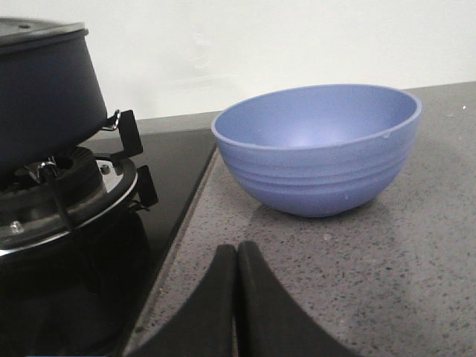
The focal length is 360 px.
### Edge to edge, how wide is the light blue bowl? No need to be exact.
Close to 12 centimeters.

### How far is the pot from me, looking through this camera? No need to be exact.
Roughly 28 centimeters.

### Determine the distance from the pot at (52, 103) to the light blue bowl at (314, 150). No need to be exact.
Approximately 20 centimeters.

